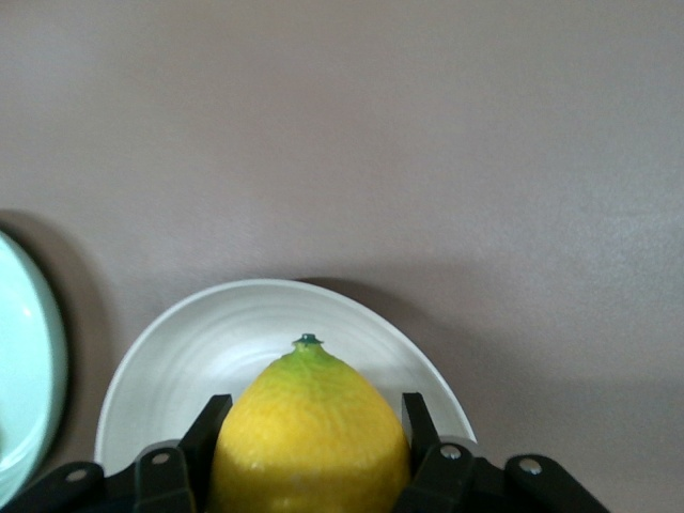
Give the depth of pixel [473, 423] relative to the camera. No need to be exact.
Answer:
20 centimetres.
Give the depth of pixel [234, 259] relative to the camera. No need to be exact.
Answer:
23 centimetres.
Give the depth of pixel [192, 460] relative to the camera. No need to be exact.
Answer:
12 centimetres.
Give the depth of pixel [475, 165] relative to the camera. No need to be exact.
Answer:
20 centimetres.
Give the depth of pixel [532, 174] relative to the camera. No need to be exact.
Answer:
19 centimetres.
